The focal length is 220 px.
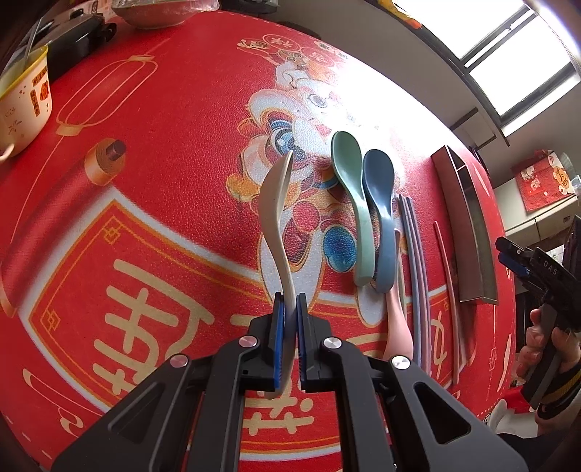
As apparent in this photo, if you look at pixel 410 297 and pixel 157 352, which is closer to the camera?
pixel 157 352

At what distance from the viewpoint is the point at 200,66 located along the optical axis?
0.629 ft

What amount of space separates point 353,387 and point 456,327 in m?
0.255

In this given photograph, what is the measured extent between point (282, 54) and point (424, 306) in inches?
15.80

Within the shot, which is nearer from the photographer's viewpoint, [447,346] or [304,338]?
[304,338]

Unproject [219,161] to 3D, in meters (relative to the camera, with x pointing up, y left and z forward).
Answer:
(0.063, 0.054, 0.162)

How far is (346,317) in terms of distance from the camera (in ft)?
0.530

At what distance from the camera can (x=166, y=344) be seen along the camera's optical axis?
109mm

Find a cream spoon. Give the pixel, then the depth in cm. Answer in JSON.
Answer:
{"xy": [275, 203], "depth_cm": 11.6}

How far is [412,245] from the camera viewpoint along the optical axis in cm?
21.6

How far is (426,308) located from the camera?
7.59 inches

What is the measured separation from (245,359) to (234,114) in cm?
20.0

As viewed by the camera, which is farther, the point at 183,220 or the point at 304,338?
the point at 183,220

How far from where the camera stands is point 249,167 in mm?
170

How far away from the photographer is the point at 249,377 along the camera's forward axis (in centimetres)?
6.5

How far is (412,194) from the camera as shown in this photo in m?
0.254

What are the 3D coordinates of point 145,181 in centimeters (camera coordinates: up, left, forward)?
(4.3, 10.3, 13.4)

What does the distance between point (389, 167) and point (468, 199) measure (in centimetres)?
25.6

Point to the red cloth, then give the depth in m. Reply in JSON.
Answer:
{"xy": [163, 189], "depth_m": 0.138}
